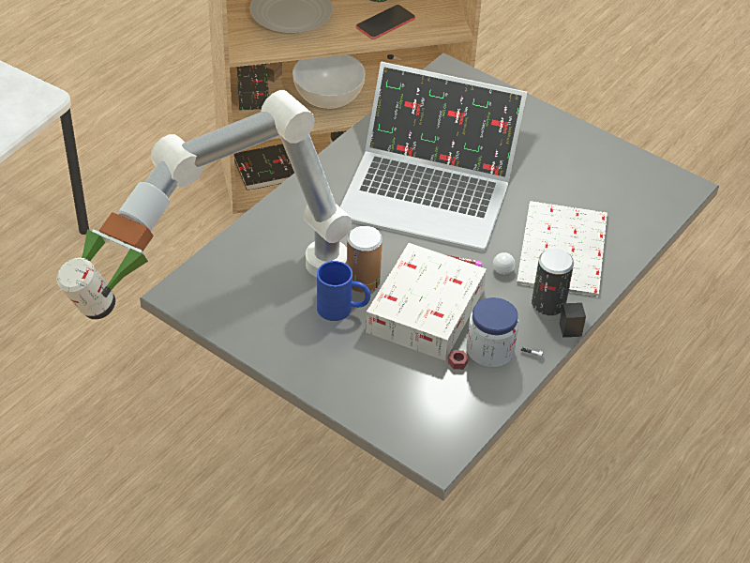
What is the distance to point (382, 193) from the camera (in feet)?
9.38

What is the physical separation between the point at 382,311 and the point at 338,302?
85mm

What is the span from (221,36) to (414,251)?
1073 mm

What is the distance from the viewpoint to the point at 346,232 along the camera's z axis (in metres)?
2.65

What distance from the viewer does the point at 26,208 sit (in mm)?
3854

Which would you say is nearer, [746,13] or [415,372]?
[415,372]

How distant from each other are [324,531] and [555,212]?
91.2 cm

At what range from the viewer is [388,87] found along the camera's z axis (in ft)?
9.54

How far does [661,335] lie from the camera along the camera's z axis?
3609 mm

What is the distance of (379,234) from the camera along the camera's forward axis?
8.600 feet

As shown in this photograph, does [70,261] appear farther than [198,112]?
No

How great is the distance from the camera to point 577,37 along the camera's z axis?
176.74 inches

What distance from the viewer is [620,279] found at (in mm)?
2732

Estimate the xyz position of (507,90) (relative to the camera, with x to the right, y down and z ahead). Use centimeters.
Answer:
(27.1, -39.0, 285.4)

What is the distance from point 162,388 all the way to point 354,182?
2.844 ft

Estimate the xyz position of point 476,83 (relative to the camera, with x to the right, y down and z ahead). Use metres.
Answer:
(0.209, -0.405, 2.865)

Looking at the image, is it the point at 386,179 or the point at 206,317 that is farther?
the point at 386,179
